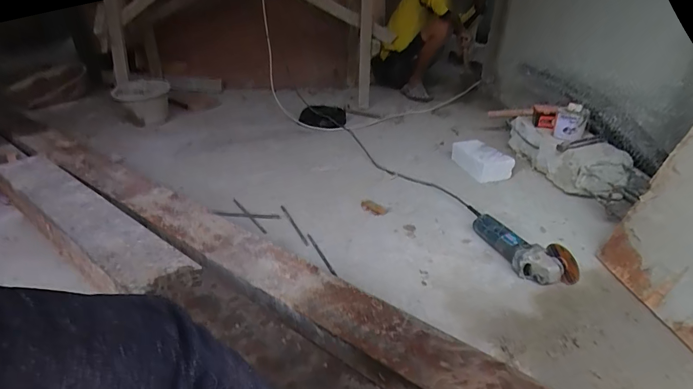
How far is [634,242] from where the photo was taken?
2.802 feet

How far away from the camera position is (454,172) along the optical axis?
1.309m

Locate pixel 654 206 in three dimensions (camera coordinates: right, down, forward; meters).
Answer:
(0.657, 0.027, 0.823)

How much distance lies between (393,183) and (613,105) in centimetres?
68.0

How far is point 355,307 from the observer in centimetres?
69.2

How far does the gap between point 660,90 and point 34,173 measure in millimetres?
1687

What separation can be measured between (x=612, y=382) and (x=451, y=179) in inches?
28.71

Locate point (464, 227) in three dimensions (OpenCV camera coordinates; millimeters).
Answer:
(321, 89, 1046)

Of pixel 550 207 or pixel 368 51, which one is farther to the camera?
pixel 368 51

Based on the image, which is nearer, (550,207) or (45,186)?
(45,186)

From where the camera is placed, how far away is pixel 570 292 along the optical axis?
843 mm

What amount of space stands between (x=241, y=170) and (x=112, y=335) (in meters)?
1.193

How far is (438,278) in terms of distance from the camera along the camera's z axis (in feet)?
2.932

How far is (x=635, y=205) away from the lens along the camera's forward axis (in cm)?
87.0

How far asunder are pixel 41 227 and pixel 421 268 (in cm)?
89.7

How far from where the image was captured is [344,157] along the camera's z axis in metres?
1.342

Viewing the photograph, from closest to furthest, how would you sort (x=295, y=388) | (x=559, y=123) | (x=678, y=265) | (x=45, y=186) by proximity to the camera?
(x=295, y=388) < (x=678, y=265) < (x=45, y=186) < (x=559, y=123)

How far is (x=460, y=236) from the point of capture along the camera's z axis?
102.2cm

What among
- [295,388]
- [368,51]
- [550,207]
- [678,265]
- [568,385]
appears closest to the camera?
[295,388]

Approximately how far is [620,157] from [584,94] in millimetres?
232

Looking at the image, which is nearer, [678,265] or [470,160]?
[678,265]

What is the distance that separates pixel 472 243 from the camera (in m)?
1.007

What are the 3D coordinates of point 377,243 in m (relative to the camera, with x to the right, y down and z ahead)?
(0.082, 0.127, 0.998)
